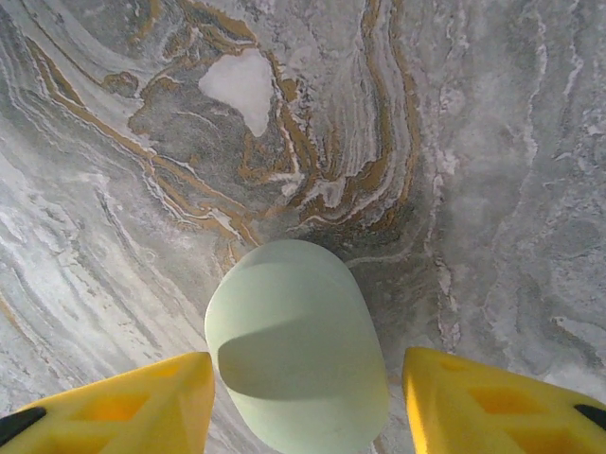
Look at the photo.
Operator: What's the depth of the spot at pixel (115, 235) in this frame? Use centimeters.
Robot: roughly 11.4 centimeters
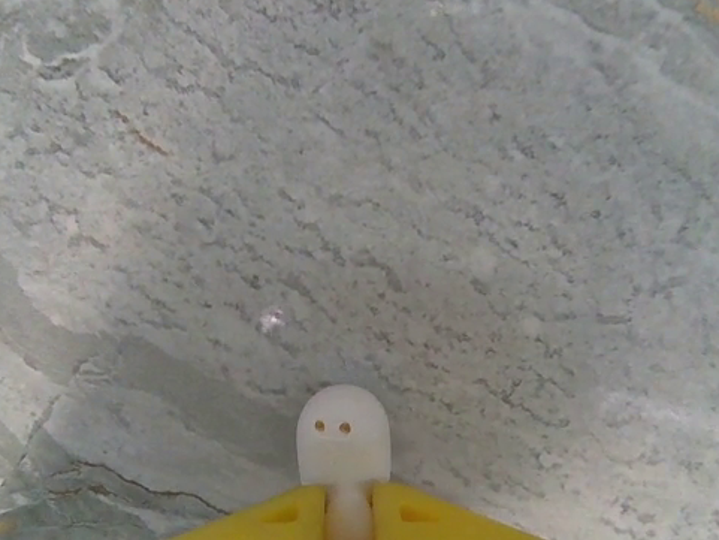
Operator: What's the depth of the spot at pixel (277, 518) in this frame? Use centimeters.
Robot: roughly 7.8 centimeters
